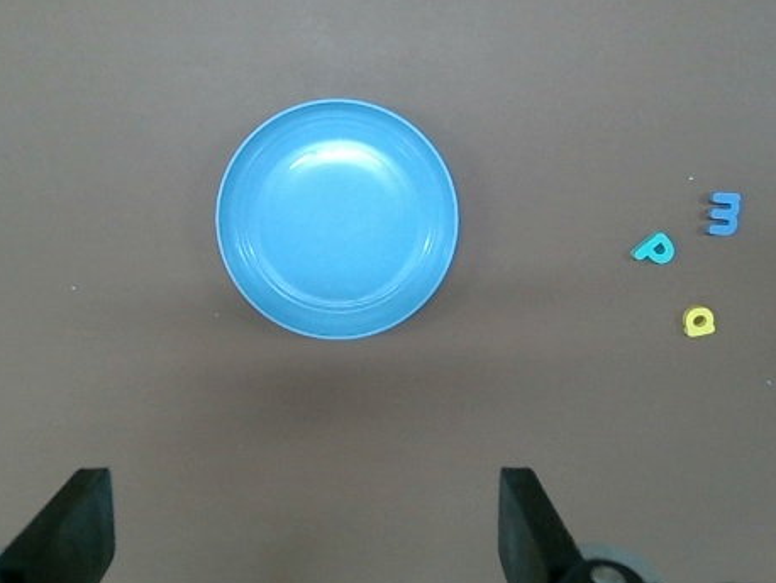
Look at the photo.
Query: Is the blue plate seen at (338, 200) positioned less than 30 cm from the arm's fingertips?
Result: No
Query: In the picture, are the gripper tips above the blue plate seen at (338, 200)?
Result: No
